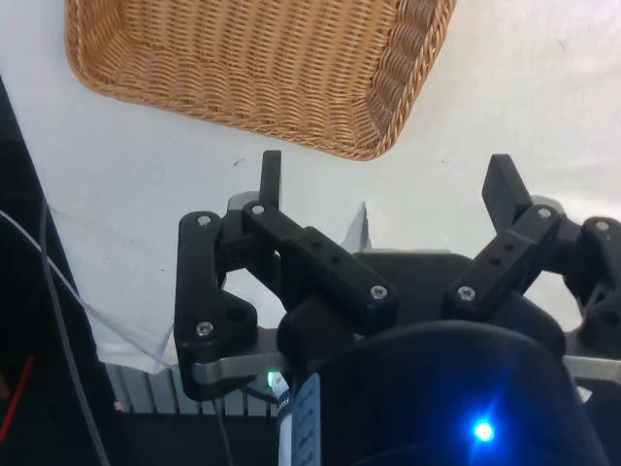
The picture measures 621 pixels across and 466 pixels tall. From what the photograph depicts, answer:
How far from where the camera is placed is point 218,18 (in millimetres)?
529

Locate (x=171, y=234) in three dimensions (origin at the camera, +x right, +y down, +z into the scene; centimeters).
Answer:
(-17.6, -1.1, 73.5)

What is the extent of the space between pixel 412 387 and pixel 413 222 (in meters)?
0.619

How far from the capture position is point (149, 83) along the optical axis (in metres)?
0.533

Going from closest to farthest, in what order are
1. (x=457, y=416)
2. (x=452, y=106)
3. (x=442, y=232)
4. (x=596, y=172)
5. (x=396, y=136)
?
(x=457, y=416) → (x=396, y=136) → (x=452, y=106) → (x=596, y=172) → (x=442, y=232)

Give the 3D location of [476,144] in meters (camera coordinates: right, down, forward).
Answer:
(0.176, -0.106, 0.633)

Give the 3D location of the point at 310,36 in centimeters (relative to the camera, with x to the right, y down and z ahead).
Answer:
(-0.1, -18.8, 53.9)

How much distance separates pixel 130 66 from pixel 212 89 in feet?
0.242

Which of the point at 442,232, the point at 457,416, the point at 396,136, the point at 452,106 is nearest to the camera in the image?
the point at 457,416

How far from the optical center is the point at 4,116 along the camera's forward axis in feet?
2.132

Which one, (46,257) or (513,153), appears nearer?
(513,153)

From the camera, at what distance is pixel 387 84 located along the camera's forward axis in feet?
1.811

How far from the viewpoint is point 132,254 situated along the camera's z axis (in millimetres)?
761

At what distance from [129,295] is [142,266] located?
0.066m

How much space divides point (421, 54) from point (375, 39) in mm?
59

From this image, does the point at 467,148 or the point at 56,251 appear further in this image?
the point at 56,251

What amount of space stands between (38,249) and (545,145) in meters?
0.650

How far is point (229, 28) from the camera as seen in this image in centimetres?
53.5

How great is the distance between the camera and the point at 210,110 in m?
0.538

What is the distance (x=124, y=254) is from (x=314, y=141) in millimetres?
337

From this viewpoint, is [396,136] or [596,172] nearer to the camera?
[396,136]

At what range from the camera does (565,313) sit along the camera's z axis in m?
0.834

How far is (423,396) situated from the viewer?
0.105 meters
